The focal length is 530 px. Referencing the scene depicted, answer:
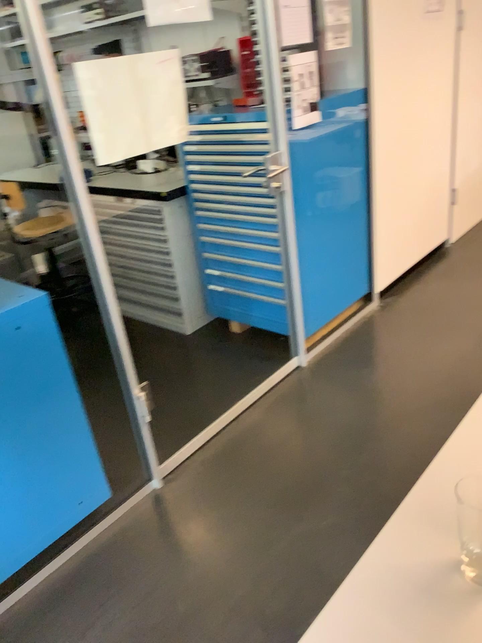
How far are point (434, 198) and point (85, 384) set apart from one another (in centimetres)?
259

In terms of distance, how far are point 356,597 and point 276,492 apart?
1237 millimetres

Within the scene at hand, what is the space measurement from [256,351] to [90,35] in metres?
2.66

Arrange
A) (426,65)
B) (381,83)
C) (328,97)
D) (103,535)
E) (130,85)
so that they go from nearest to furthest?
(130,85) < (103,535) < (328,97) < (381,83) < (426,65)

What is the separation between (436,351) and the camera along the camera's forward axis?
2742mm

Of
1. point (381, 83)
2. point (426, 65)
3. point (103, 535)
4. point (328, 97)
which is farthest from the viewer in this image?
point (426, 65)

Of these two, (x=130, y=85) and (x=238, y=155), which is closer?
(x=130, y=85)

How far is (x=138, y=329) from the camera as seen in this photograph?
3.51 meters

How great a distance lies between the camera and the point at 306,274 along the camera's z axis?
8.96 ft

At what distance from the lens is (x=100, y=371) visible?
3.07m

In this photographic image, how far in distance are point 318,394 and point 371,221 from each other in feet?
3.62

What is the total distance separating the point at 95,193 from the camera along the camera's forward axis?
334cm

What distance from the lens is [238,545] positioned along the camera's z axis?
72.0 inches

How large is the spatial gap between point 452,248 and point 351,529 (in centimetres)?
272

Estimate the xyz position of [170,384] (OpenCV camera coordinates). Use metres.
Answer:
(-0.37, 0.37, 2.83)

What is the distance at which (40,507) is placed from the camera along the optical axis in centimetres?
181

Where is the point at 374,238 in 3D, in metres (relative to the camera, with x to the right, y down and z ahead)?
(0.78, -0.44, 3.11)

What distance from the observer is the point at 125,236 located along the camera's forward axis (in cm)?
340

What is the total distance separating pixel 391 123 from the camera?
3000 mm

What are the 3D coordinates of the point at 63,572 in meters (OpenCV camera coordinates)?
(-0.60, 0.88, 1.82)

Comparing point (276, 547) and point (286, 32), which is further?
point (286, 32)

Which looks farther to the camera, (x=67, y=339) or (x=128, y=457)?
(x=67, y=339)

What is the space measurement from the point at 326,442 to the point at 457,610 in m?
1.47
